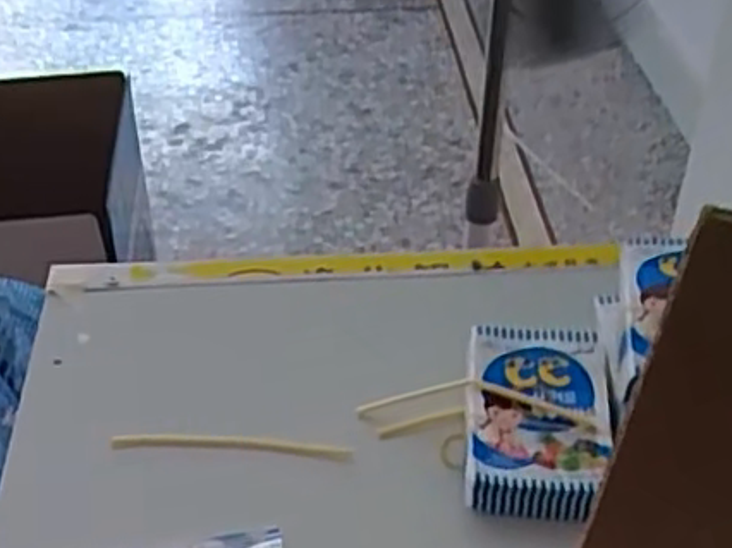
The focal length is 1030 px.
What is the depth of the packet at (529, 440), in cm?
51.6
